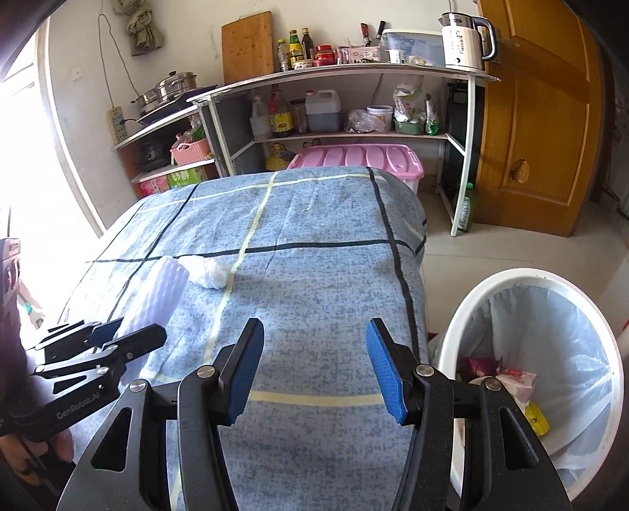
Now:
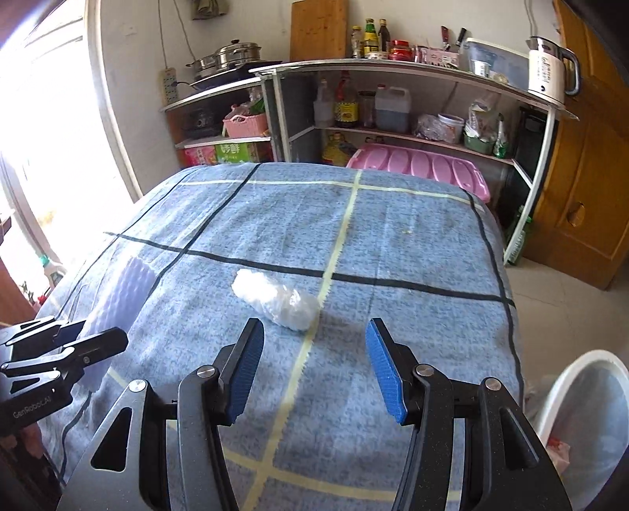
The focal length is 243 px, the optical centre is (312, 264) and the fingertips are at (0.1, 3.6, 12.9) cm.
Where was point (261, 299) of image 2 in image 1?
[196, 275]
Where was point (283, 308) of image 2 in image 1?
[206, 273]
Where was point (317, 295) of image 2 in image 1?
[234, 265]
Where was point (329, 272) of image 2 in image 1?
[243, 249]
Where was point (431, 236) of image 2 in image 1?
[326, 208]
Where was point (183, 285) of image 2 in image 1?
[146, 281]
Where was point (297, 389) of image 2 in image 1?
[219, 326]
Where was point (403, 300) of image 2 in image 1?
[296, 255]
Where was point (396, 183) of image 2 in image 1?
[304, 175]
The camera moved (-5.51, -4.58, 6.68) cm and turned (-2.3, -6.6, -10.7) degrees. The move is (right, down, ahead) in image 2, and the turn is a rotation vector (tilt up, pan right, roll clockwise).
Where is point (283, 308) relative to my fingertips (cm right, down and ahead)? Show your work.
Same point in image 1: (206, 273)
Lens distortion: small
With the camera's turn undone = (206, 273) rotated by (2.3, 6.6, 10.7) degrees = (239, 247)
Disparity in y = 247 - 308 = -61 px
Pixels from centre = 247 - 264 = -17 px
Depth = (focal length * move down - pixels from centre * move ahead) / disparity = (243 * (-4.58) - (-17) * 6.68) / (-61) = (-1112.94 - (-113.56)) / (-61) = -999.38 / (-61) = 16.4 cm
Right of the camera = (x - centre x) * depth / focal length = (283 - 312) * 16.4 / 243 = -2.0 cm
Down from the camera = (y - centre y) * depth / focal length = (308 - 264) * 16.4 / 243 = 3.0 cm
Offset = (right, down, depth) - fingertips = (-2.0, 3.0, 16.4) - (0.1, 3.6, 12.9) = (-2.1, -0.6, 3.5) cm
Between the fingers? no
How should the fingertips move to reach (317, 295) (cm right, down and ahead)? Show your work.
Same point in image 1: (234, 265)
Lens distortion: too large to triangulate
Depth by eye: about 18.5 cm
Right of the camera = (x - centre x) * depth / focal length = (317 - 312) * 18.5 / 243 = 0.4 cm
Down from the camera = (y - centre y) * depth / focal length = (295 - 264) * 18.5 / 243 = 2.4 cm
Offset = (right, down, depth) - fingertips = (0.4, 2.4, 18.5) - (0.1, 3.6, 12.9) = (0.3, -1.2, 5.6) cm
Between the fingers? no
